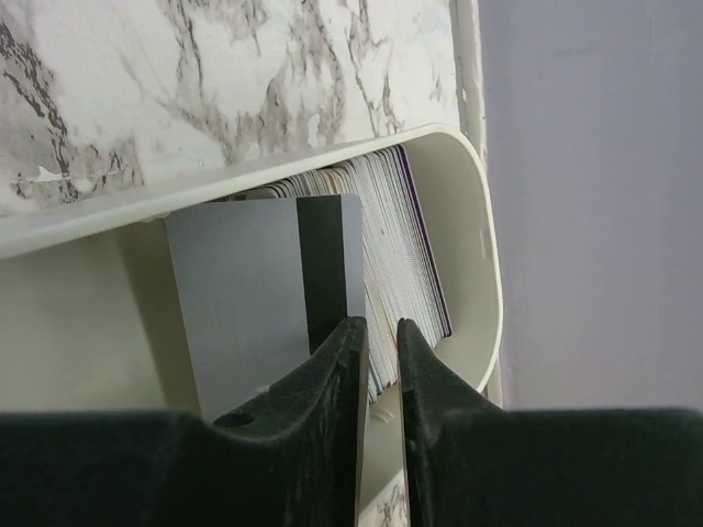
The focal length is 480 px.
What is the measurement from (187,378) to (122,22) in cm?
12.2

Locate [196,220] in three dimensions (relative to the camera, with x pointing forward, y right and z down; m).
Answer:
(0.151, -0.047, -0.013)

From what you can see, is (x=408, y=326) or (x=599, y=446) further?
(x=408, y=326)

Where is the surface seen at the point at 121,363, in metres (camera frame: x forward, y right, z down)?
(0.164, -0.075, 0.033)

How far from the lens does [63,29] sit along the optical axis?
0.150 m

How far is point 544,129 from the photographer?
0.312 meters

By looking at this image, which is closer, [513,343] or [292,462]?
[292,462]

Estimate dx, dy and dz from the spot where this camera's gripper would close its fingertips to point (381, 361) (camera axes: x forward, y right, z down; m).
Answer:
(0.033, 0.002, 0.018)

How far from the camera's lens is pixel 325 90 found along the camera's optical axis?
0.225 meters

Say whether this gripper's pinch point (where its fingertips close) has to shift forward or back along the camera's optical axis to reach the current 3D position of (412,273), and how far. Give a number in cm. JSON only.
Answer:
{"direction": "forward", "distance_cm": 4.5}

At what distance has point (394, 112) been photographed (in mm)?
262

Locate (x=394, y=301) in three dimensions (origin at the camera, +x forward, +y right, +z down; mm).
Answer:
(188, 18, 15)

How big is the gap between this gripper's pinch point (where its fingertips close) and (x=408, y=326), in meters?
0.019

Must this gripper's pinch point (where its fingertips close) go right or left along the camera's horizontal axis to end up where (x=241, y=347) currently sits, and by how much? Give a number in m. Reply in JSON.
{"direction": "left", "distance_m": 0.047}

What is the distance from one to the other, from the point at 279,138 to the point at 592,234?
0.216m

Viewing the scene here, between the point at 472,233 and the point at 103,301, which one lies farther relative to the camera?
the point at 472,233

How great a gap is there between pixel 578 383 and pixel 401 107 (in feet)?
0.769

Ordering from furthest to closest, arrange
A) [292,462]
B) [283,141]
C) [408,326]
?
[283,141] > [408,326] > [292,462]

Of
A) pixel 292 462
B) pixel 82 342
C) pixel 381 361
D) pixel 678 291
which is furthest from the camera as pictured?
pixel 678 291

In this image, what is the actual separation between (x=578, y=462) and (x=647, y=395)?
33.3 centimetres

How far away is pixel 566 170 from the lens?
0.307m

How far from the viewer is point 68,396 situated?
0.154m

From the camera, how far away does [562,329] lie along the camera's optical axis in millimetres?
334

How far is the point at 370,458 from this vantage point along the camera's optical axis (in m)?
0.165

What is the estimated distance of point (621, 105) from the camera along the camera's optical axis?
27.4 centimetres

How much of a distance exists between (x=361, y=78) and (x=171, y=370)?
0.163 m

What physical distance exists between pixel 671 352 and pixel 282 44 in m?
0.286
